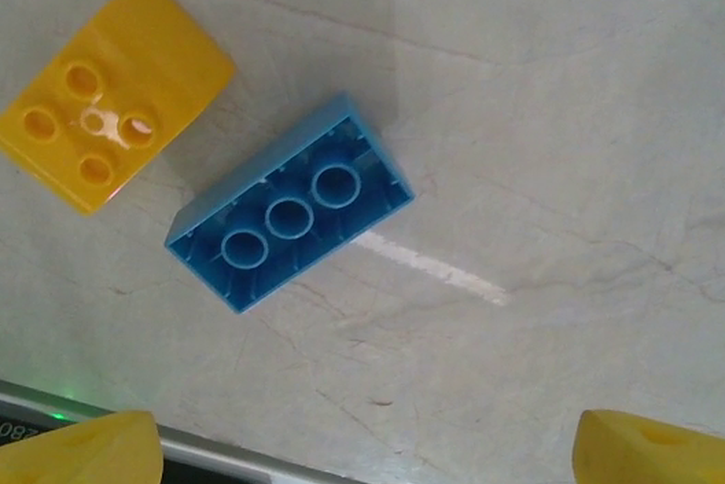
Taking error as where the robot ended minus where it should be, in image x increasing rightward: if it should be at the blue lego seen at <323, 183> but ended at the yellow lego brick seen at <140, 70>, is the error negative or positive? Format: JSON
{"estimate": "negative"}
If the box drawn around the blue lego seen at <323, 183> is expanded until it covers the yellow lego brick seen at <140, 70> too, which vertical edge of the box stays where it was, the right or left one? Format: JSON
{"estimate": "right"}
